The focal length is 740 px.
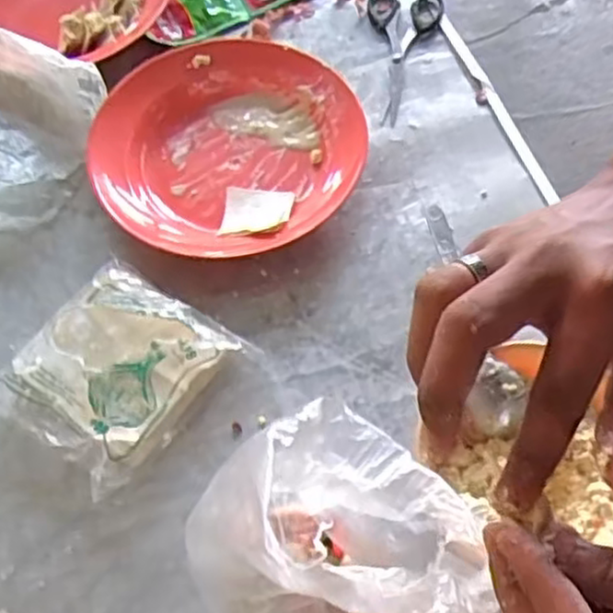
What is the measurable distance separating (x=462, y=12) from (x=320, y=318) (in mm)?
1339

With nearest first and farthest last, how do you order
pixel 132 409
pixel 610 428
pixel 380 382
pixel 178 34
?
pixel 610 428
pixel 132 409
pixel 380 382
pixel 178 34

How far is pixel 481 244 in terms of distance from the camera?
30.5 cm

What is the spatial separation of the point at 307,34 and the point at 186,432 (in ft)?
1.23

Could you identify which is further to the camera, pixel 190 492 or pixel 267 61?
pixel 267 61

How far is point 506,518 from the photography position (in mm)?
270

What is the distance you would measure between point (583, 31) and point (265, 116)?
1.26 meters

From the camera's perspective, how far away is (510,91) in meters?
1.54

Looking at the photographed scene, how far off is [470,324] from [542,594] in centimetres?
9.4

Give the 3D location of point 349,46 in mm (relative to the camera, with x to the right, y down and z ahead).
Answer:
(39, -236, 658)

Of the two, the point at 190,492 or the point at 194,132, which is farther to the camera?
the point at 194,132

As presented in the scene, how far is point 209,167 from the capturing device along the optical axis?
605mm

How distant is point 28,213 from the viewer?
582 millimetres

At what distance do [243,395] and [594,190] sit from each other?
28.6 cm

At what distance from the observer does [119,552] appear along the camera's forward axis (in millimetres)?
475

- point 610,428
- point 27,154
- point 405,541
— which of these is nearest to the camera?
point 610,428

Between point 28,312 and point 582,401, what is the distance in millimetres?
418

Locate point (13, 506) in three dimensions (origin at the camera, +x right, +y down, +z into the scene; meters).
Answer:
(-0.181, 0.124, 0.490)

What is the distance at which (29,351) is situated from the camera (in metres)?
0.50

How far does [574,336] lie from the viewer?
26.0cm

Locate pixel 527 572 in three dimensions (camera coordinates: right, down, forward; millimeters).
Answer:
(77, 91, 253)

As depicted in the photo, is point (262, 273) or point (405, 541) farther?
point (262, 273)

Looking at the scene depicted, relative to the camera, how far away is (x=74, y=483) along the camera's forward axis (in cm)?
49.0
